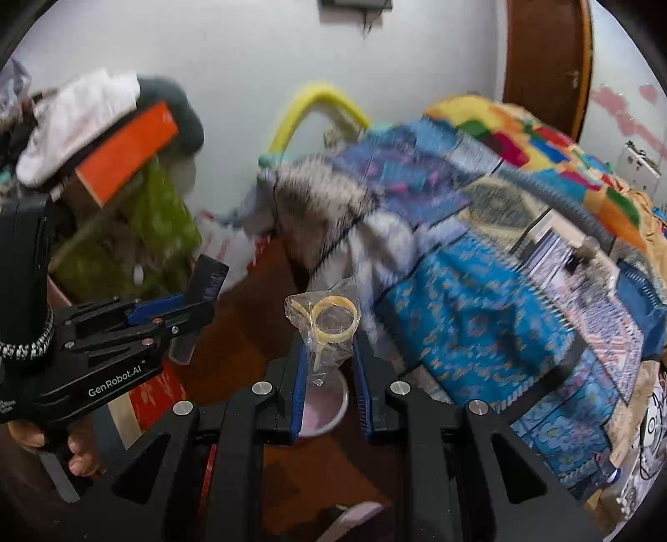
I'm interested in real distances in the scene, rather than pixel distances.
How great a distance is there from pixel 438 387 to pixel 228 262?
81.6cm

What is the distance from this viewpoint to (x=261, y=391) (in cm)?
7.5

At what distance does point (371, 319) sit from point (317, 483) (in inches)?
20.10

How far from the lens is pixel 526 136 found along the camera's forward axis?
0.567m

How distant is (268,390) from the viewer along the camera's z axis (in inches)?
3.00

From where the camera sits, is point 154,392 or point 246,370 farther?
point 246,370

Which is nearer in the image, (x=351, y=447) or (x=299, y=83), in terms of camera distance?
(x=351, y=447)

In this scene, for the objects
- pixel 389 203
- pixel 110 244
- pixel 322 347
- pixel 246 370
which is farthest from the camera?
pixel 246 370

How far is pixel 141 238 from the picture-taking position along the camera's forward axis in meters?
0.524

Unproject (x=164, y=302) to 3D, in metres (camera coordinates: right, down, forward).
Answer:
(-0.125, 0.020, 0.170)

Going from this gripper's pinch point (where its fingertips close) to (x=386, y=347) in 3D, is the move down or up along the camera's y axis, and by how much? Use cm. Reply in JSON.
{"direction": "down", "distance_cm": 7.7}

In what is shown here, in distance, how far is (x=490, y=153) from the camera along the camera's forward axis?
0.580m

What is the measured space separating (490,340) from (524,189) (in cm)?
48.3

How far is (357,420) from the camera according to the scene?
2.067 feet

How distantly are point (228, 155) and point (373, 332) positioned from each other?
969 millimetres

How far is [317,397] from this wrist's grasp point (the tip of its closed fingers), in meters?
0.606

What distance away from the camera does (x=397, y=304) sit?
0.362m

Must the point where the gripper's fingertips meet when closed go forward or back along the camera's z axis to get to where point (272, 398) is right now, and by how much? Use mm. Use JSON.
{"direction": "back", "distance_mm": 55}

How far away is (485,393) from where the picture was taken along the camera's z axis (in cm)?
28.1

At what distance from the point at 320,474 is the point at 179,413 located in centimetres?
68.9

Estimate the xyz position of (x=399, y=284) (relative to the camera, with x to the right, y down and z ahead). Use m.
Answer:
(0.109, 0.013, 0.368)

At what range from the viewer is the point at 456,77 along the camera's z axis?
140.4 centimetres

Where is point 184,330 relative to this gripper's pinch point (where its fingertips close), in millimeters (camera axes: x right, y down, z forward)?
(-93, -1, 19)

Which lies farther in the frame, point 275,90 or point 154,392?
point 275,90

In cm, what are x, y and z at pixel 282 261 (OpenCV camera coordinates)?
(-17.1, -6.0, 102.6)

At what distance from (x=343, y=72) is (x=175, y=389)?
1518mm

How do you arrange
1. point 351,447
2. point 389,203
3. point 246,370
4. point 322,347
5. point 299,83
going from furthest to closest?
point 299,83, point 246,370, point 351,447, point 389,203, point 322,347
